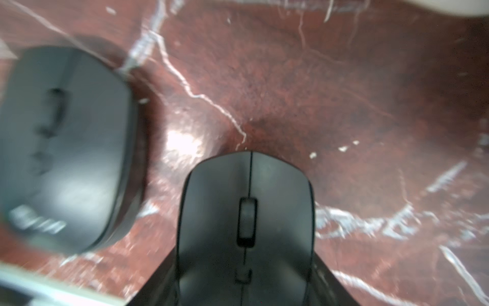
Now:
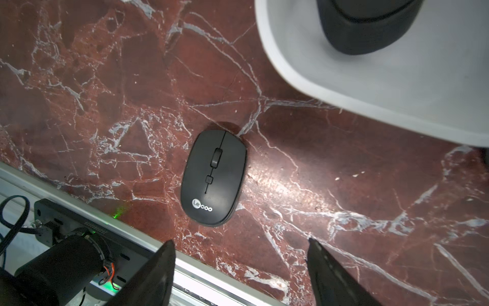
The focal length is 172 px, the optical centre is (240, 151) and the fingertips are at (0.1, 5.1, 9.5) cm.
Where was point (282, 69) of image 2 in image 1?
out of view
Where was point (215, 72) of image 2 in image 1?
out of view
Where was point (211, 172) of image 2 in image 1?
[45, 145]
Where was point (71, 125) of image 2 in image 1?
out of view
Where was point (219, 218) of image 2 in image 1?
[92, 237]
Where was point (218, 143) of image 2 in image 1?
[55, 77]
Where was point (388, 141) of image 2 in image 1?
[405, 83]
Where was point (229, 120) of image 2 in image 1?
[98, 33]
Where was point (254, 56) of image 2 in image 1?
out of view
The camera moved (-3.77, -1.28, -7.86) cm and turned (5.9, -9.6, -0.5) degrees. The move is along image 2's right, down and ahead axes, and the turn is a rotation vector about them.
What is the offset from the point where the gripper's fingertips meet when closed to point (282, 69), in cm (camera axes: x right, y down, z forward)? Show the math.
Same point in image 1: out of view, so can't triangulate
Depth by eye: about 9.1 cm
Right of the camera: about 2.2 cm
Down from the camera: about -4.0 cm
From the fingertips = (right, down, depth) - fingertips = (2.2, -4.0, 9.1) - (0.1, 5.1, 9.5) = (2.1, -9.1, -0.4) cm
Would the fingertips close on that exact spot? no
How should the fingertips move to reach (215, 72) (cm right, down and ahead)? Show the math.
Same point in image 1: out of view, so can't triangulate
Depth by eye: about 16.3 cm
Right of the camera: about -2.4 cm
Down from the camera: about -7.0 cm
From the fingertips = (right, down, depth) - fingertips = (-2.4, -7.0, 16.3) - (0.1, 5.1, 9.5) = (-2.5, -12.1, 6.8) cm
Would the fingertips close on that exact spot? no
